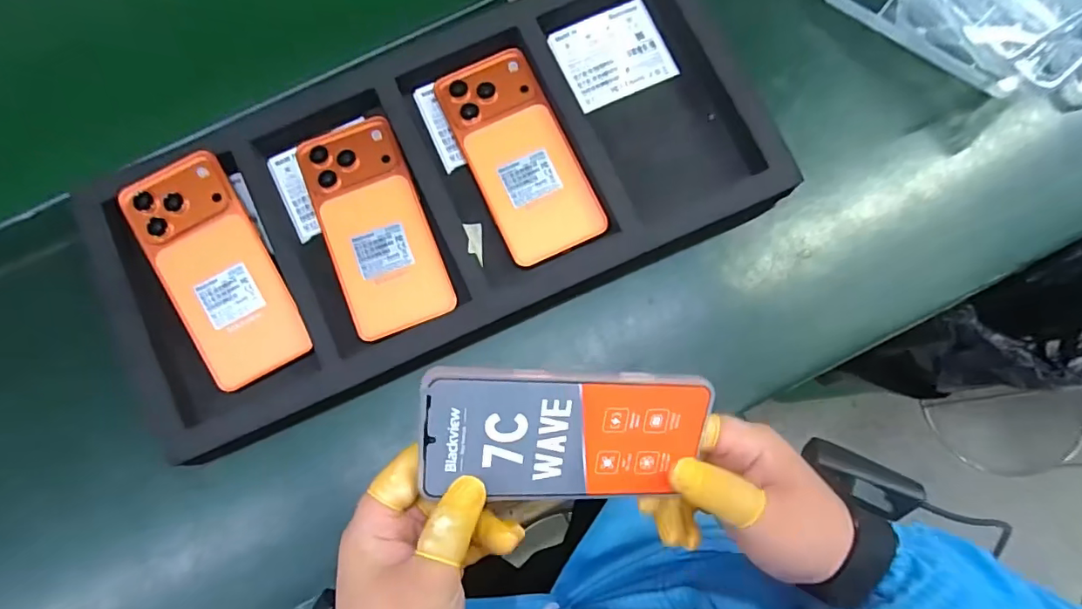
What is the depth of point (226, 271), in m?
0.368
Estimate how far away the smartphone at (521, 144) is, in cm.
39.4
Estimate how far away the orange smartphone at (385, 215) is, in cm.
38.9
